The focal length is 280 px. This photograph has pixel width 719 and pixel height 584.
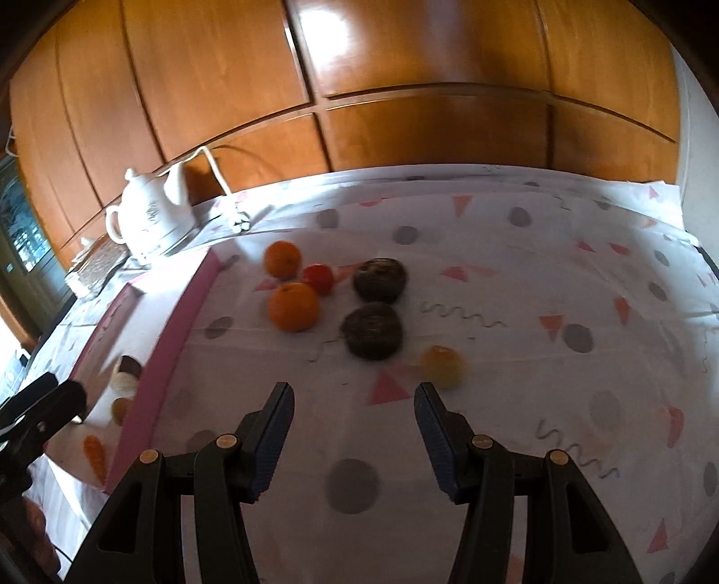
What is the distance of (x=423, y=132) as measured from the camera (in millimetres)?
363

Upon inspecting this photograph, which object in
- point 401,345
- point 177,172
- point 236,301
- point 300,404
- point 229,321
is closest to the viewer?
point 300,404

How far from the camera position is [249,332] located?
0.226m

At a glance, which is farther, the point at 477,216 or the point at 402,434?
the point at 477,216

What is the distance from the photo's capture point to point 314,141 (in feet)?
1.334

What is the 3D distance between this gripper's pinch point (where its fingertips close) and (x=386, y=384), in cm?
4.7

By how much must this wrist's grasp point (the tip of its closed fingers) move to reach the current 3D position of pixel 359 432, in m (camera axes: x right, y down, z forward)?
(0.002, 0.033, 0.021)

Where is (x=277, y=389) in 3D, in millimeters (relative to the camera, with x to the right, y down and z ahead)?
(-32, 32, 109)

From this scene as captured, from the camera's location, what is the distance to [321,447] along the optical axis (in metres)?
0.146

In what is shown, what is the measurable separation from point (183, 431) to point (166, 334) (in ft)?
0.302

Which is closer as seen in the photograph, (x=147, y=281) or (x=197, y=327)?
(x=197, y=327)

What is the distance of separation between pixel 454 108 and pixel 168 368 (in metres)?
0.502

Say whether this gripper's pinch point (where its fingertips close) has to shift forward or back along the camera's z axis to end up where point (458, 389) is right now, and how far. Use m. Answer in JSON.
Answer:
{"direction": "forward", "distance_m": 0.029}

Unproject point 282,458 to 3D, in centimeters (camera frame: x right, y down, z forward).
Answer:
(-4.2, 8.6, 14.3)

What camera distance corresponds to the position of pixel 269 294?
260 mm

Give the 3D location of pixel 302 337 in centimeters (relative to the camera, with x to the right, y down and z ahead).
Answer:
(-4.0, 1.9, 21.3)

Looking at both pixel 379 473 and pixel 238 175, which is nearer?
pixel 379 473

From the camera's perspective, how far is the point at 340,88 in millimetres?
331

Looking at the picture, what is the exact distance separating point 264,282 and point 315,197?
216mm

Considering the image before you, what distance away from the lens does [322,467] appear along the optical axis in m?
0.136

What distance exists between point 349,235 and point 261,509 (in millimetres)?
282

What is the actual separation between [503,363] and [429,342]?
0.055 m

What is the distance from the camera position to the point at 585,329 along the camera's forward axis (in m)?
0.160

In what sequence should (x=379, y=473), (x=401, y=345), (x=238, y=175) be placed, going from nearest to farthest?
(x=379, y=473)
(x=401, y=345)
(x=238, y=175)

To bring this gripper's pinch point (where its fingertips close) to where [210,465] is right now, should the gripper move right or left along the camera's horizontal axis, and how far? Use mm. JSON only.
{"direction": "left", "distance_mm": 42}

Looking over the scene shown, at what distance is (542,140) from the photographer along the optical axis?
311 mm

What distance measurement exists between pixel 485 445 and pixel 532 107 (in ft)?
1.603
